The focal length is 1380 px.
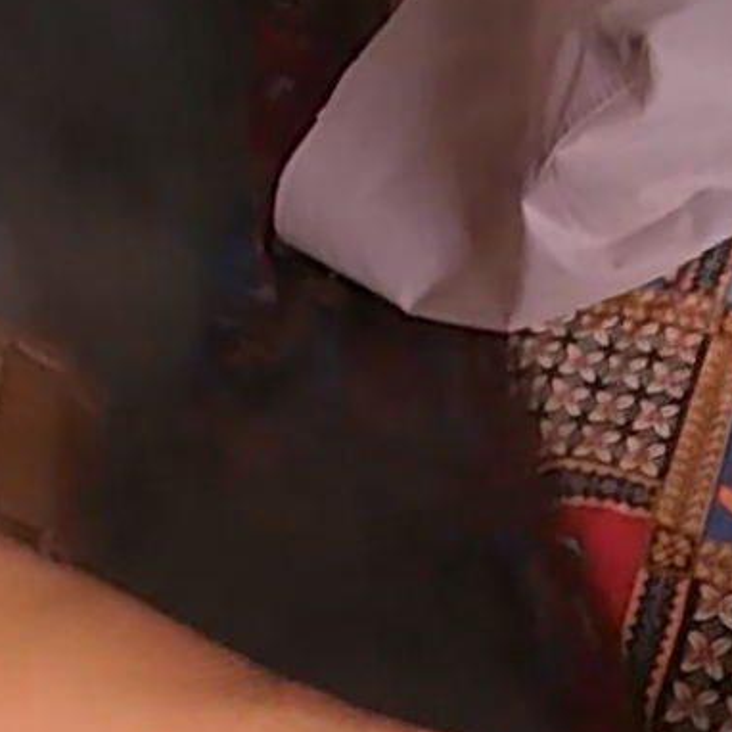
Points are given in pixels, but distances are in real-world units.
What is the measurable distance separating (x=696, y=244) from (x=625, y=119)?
6.5cm

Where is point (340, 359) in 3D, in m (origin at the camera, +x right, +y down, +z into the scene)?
(-0.019, -0.005, 1.079)

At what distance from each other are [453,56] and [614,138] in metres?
0.177

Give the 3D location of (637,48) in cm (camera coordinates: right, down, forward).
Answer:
(10.0, -11.6, 50.4)

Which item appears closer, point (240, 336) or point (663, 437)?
point (663, 437)

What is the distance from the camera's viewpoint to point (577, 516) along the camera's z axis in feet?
1.890

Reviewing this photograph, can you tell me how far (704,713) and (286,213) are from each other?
326 millimetres

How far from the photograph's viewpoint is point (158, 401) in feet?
3.673

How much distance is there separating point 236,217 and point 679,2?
2.139ft

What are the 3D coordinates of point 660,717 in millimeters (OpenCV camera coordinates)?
(110, 133, 507)

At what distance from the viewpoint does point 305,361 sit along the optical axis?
42.81 inches

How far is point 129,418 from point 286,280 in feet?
0.545

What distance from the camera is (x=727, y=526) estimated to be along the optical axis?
0.558 metres

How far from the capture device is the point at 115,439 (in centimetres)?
111.1

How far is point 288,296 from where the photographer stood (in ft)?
3.592

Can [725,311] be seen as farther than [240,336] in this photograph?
No

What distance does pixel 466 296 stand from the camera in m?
0.649

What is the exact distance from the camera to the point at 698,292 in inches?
25.46

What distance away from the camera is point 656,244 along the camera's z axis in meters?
0.551

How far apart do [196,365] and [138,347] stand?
0.163 feet
